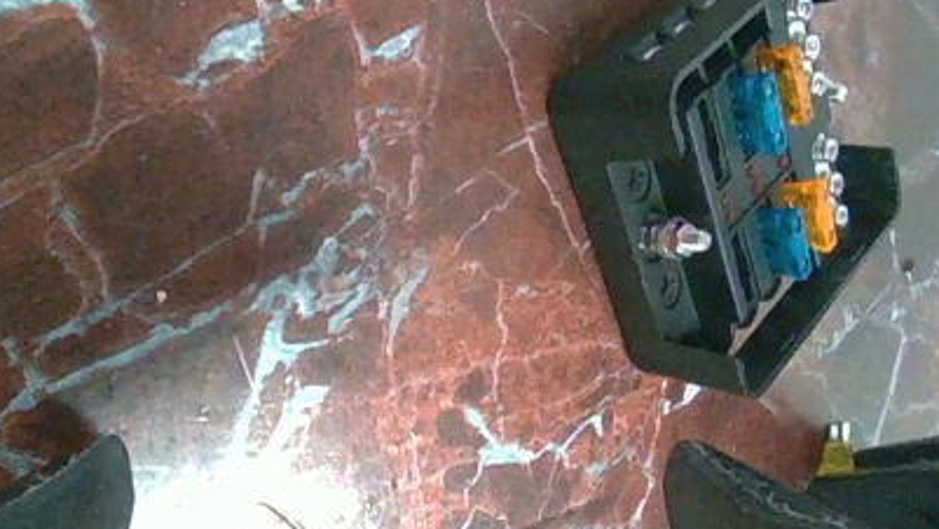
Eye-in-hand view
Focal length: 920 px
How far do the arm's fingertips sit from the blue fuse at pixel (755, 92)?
About 4.8 in.
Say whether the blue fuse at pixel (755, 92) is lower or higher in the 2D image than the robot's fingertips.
Higher.
